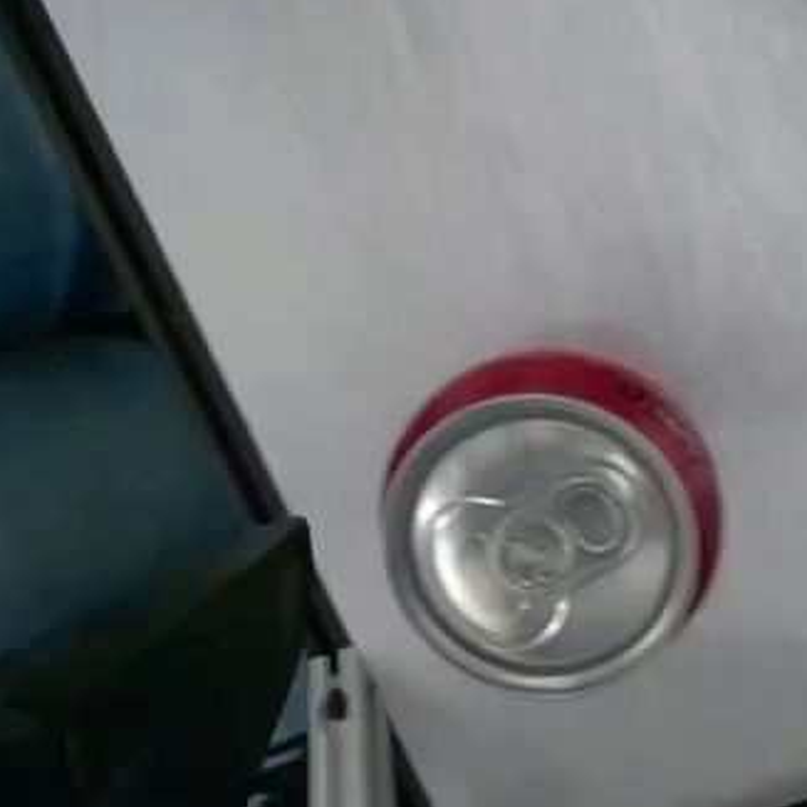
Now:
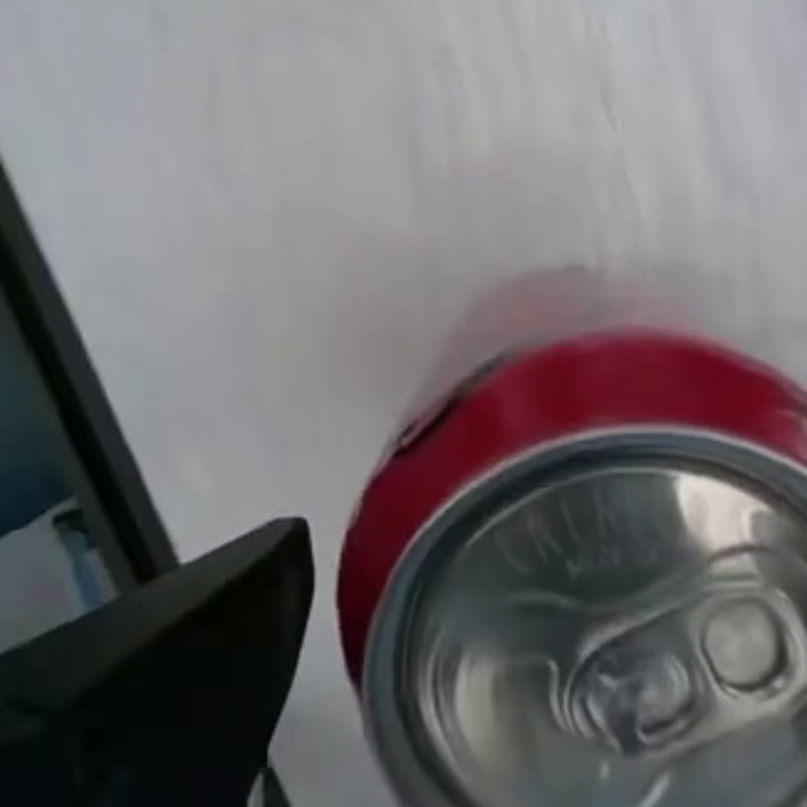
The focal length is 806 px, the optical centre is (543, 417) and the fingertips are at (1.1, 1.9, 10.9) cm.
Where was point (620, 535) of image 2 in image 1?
[529, 458]
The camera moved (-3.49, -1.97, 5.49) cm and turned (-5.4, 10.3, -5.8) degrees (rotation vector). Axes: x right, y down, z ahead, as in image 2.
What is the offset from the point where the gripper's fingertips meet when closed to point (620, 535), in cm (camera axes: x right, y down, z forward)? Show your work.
Match in image 1: (529, 458)
Lens distortion: small
Without the rotation = (529, 458) rotated by (5.4, -10.3, 5.8) degrees = (382, 373)
Shift in x = 382 - 620 = -238 px
Pixels from centre = 382 - 543 = -161 px
Depth = (focal length * move right - pixels from centre * move ahead) / shift = (806 * (-3.49) - (-161) * 5.49) / (-238) = (-2812.94 - (-883.89)) / (-238) = -1929.05 / (-238) = 8.1 cm
Right of the camera = (x - centre x) * depth / focal length = (620 - 543) * 8.1 / 806 = 0.8 cm
Down from the camera = (y - centre y) * depth / focal length = (535 - 417) * 8.1 / 806 = 1.2 cm
Offset = (right, down, depth) - fingertips = (0.8, 1.2, 8.1) - (1.1, 1.9, 10.9) = (-0.3, -0.7, -2.8) cm
Is that point where the fingertips would close? maybe
